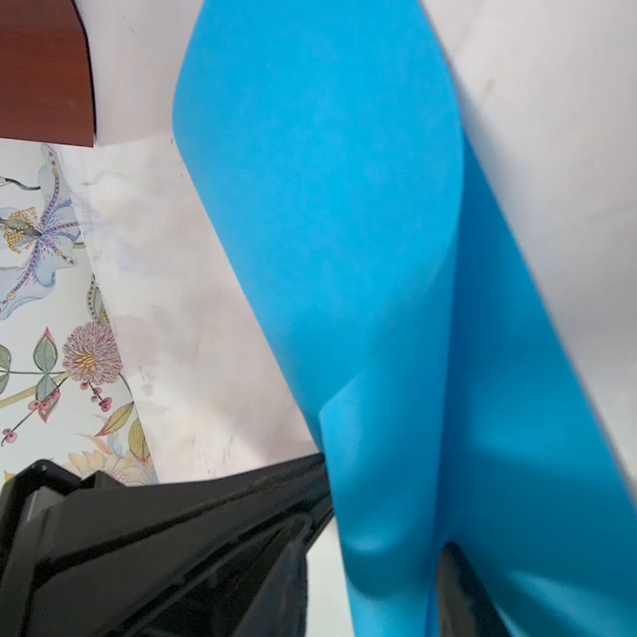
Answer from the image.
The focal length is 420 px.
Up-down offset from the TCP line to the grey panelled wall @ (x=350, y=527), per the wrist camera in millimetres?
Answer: Not visible
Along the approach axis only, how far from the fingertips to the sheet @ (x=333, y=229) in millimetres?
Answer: 28 mm
